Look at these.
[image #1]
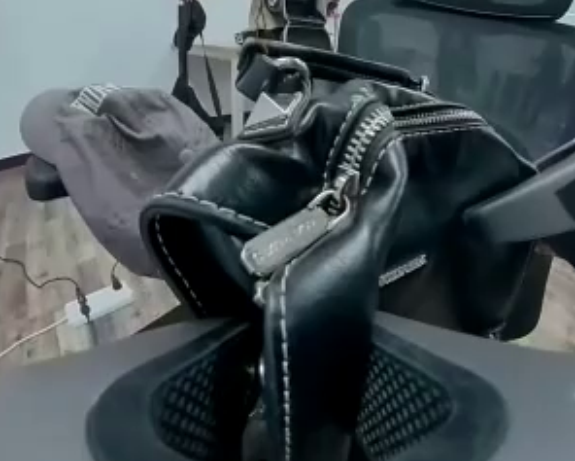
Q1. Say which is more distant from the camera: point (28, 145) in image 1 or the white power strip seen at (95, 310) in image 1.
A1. The white power strip seen at (95, 310) in image 1

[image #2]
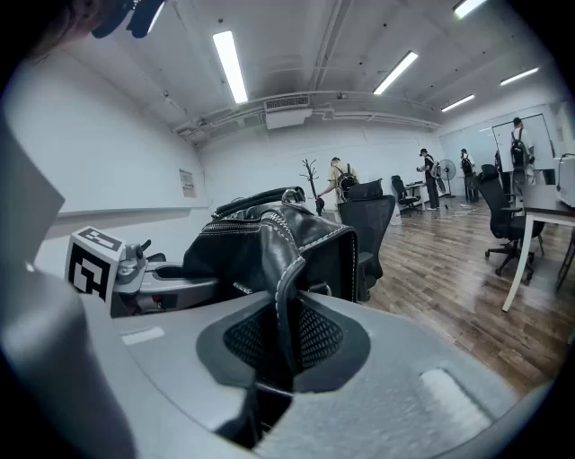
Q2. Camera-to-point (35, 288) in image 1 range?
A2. About 88.0 centimeters

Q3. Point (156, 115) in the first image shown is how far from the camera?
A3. About 25.6 centimeters

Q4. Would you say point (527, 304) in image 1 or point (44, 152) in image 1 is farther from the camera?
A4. Point (527, 304) in image 1

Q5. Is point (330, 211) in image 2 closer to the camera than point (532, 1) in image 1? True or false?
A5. False

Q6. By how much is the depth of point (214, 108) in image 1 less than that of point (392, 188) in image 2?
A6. 150.0 centimeters

